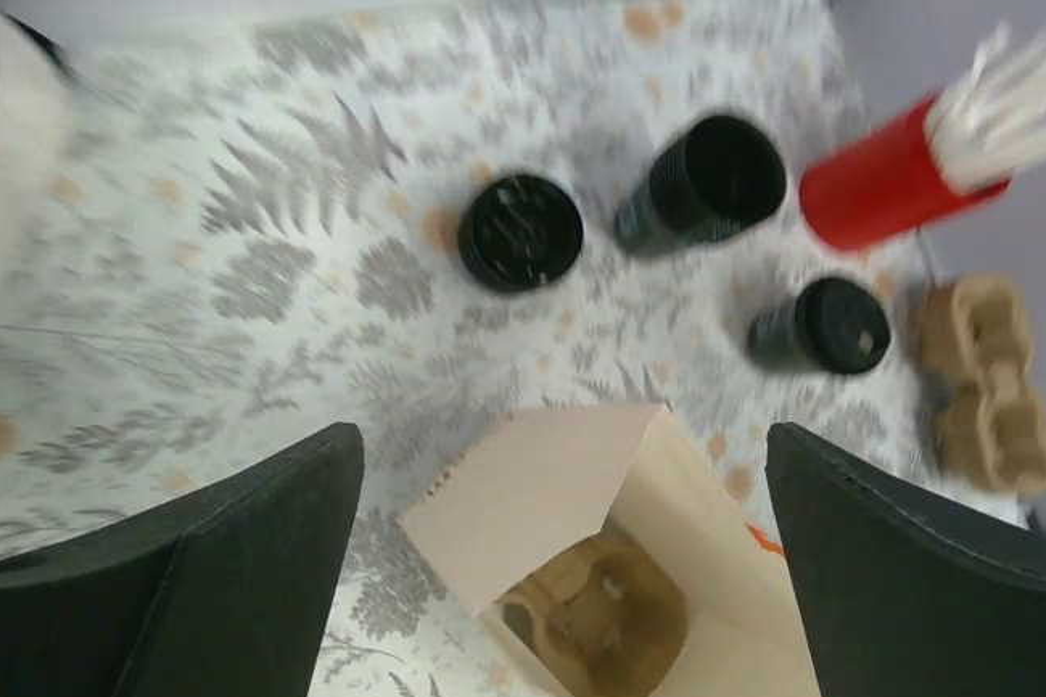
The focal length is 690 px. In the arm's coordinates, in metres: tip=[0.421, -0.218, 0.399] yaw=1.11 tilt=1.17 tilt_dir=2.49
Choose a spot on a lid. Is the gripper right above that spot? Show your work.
Lid: pixel (520, 239)
Going straight down, the gripper lands at: (353, 490)
Error right in the image ≈ 0.101 m
Error up in the image ≈ 0.188 m
Image right, in the arm's axes = (cos(yaw), sin(yaw)) = (cos(1.11), sin(1.11)) = (0.445, 0.896)
Image up, in the arm's axes = (-sin(yaw), cos(yaw)) = (-0.896, 0.445)
Move = error right × image right + error up × image up = 0.101 × (0.445, 0.896) + 0.188 × (-0.896, 0.445) = (-0.124, 0.174) m
Goal = tip + move = (0.421, -0.218) + (-0.124, 0.174) = (0.297, -0.044) m
Length of the move = √((-0.124)² + 0.174²) = 0.214 m
Lined up (within 0.02 m)? 0.214 ≥ 0.02, so no
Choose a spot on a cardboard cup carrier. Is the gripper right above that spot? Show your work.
Cardboard cup carrier: pixel (623, 615)
Going straight down, the gripper lands at: (353, 490)
Error right in the image ≈ 0.195 m
Error up in the image ≈ -0.087 m
Image right, in the arm's axes = (cos(yaw), sin(yaw)) = (cos(1.11), sin(1.11)) = (0.445, 0.896)
Image up, in the arm's axes = (-sin(yaw), cos(yaw)) = (-0.896, 0.445)
Move = error right × image right + error up × image up = 0.195 × (0.445, 0.896) + (-0.087) × (-0.896, 0.445) = (0.165, 0.136) m
Goal = tip + move = (0.421, -0.218) + (0.165, 0.136) = (0.586, -0.082) m
Length of the move = √(0.165² + 0.136²) = 0.214 m
Lined up (within 0.02 m)? 0.214 ≥ 0.02, so no
